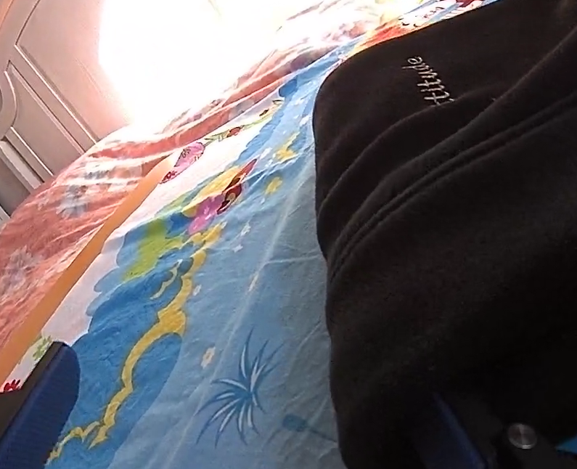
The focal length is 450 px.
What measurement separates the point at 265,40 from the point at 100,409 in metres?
0.796

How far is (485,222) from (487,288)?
17 mm

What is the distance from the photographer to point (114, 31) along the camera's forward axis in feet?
3.437

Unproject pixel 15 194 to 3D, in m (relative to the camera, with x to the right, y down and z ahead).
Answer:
(-1.233, -0.183, 1.766)

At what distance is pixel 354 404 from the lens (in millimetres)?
97

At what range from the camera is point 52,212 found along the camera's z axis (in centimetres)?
90.6

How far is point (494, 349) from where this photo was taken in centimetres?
8.9

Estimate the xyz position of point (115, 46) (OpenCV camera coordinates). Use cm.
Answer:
(-46.0, -51.4, 108.2)

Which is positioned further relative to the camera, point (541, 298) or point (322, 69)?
point (322, 69)

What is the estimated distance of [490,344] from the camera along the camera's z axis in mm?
89

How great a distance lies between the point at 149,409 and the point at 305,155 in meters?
0.230

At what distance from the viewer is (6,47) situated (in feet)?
3.817

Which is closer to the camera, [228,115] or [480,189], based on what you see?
[480,189]

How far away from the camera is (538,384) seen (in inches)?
3.62

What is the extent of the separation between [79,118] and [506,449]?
1476 millimetres

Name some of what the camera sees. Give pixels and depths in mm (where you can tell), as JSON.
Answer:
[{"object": "orange floral bedspread", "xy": [6, 274]}, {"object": "black pants", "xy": [551, 216], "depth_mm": 89}, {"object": "blue cartoon sheet", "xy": [210, 347], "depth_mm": 236}]

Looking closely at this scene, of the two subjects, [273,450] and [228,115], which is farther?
[228,115]

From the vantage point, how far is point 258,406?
6.92 inches
